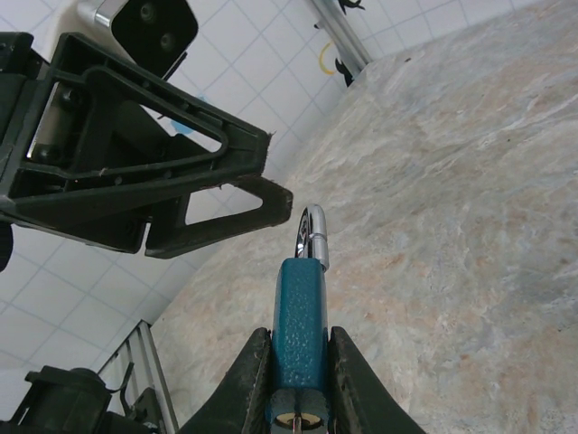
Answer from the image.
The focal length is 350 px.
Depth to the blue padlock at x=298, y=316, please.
About 8.5cm
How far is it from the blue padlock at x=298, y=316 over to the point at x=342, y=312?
About 27.5cm
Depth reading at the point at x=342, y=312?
About 34.6cm
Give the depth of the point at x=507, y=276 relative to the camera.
About 25.8cm
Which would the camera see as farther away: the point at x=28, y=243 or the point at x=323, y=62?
The point at x=323, y=62
